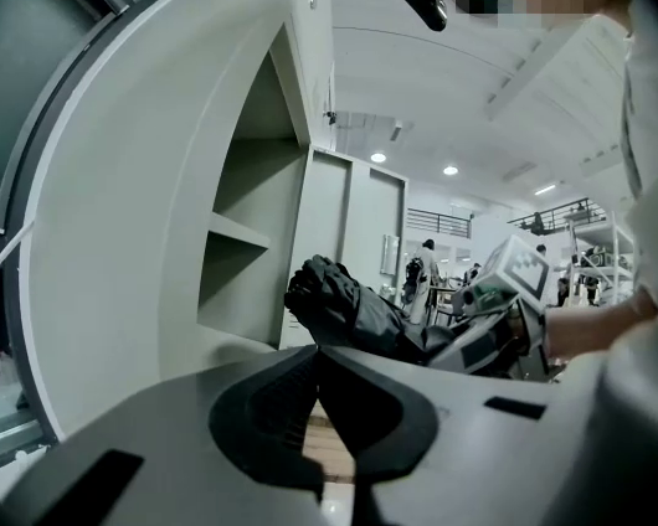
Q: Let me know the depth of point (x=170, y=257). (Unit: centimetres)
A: Approx. 7.2 cm.
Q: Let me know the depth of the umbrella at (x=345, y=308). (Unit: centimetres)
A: Approx. 17.3 cm.
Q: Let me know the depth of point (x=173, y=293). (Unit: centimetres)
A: Approx. 7.6 cm.
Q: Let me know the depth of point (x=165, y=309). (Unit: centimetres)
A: Approx. 7.1 cm.
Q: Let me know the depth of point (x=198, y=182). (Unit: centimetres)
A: Approx. 8.0 cm.
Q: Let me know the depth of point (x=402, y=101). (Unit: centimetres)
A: Approx. 143.9 cm.
